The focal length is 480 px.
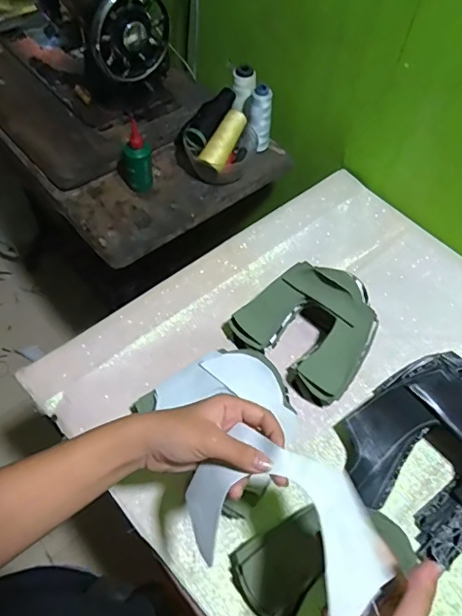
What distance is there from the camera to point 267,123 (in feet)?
2.663

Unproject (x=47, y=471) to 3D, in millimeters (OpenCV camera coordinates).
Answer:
(-137, 122, 355)

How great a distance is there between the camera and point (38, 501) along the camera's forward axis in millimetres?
350

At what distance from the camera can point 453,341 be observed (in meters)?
0.658

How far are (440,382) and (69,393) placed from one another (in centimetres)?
43.7

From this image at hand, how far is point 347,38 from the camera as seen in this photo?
2.269 feet

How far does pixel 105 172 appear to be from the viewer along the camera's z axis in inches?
31.54

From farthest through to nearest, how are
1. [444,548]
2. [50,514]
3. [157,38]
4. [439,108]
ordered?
1. [157,38]
2. [439,108]
3. [444,548]
4. [50,514]

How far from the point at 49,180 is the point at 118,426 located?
0.560 meters

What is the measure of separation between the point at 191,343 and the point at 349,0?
1.716 feet

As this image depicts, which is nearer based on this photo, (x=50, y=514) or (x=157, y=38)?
(x=50, y=514)

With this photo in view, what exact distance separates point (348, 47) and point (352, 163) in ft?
0.623

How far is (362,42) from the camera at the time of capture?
2.212 ft

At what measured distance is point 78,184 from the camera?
789mm

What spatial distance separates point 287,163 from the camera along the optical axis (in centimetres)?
86.4

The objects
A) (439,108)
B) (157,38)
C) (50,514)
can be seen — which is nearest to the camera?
(50,514)

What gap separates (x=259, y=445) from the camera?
0.379m

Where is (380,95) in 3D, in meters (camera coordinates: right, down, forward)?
(0.218, -0.309, 0.694)

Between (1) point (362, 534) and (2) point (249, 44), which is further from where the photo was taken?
(2) point (249, 44)

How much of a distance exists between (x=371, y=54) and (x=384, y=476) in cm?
56.2

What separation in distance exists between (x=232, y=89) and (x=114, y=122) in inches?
8.74

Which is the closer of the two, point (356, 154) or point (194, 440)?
point (194, 440)

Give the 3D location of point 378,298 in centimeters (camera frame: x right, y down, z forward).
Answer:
(21.5, -1.4, 69.4)
